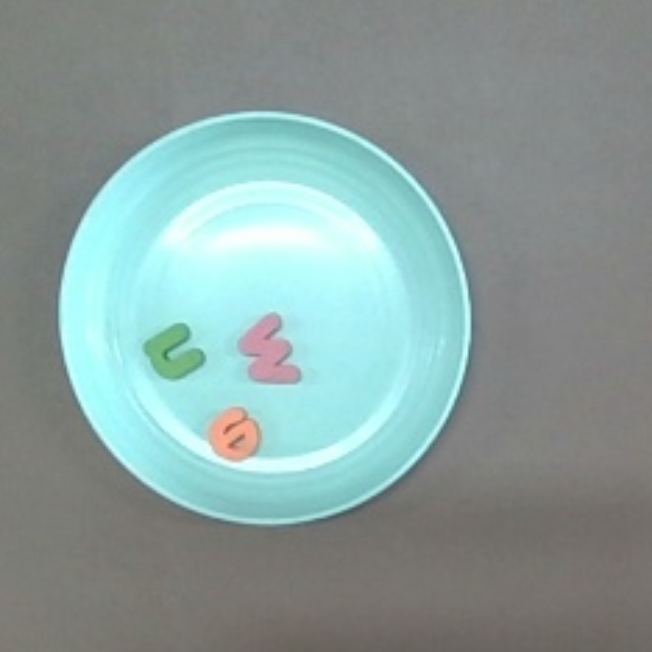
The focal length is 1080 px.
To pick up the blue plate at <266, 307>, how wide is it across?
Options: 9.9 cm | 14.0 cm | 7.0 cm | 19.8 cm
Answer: 19.8 cm
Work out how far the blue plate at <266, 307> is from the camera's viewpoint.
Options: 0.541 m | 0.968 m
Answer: 0.541 m
